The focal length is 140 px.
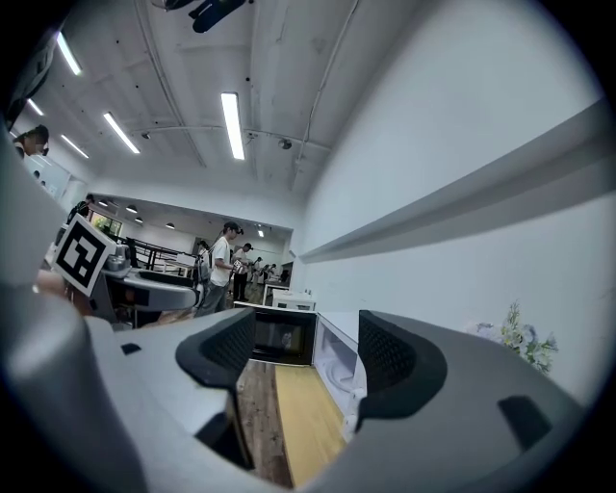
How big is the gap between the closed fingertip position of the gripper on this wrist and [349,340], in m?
0.312

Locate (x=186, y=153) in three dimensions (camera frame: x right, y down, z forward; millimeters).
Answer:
(-3126, -2285, 2731)

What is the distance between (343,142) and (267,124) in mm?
1304

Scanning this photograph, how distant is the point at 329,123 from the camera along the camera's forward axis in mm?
1665

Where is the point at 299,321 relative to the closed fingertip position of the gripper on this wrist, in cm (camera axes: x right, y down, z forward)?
(-2.5, 26.7, 43.8)

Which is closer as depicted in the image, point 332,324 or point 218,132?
point 332,324

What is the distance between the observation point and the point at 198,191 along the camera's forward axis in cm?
297.8

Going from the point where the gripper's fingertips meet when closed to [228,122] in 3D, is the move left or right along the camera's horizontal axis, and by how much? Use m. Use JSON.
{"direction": "left", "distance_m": 1.040}

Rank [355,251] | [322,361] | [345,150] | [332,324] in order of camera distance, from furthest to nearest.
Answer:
[345,150]
[355,251]
[322,361]
[332,324]

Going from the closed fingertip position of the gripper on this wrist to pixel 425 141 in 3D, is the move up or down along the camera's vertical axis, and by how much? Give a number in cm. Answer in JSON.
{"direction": "up", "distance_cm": 51.1}

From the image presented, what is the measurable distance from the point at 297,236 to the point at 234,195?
1.820 meters

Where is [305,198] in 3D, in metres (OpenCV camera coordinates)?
(-0.051, -1.097, 3.577)

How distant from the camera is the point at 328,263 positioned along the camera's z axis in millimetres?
1800

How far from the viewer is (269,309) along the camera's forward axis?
0.537 m

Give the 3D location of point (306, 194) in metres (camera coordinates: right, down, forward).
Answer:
(-0.026, -1.177, 3.513)

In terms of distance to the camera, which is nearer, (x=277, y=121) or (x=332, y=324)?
(x=332, y=324)

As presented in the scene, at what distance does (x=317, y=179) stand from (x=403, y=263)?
2386mm

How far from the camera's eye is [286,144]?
73.26 inches

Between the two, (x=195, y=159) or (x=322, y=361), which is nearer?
(x=322, y=361)

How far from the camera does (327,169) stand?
2075 millimetres

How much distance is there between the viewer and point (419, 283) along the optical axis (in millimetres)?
593

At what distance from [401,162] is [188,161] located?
189.39 inches

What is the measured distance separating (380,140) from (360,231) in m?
0.677

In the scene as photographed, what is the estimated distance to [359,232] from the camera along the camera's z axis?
1.047 meters

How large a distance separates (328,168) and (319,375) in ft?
7.459

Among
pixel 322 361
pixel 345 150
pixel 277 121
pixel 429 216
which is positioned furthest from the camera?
pixel 277 121

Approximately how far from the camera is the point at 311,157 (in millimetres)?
2339
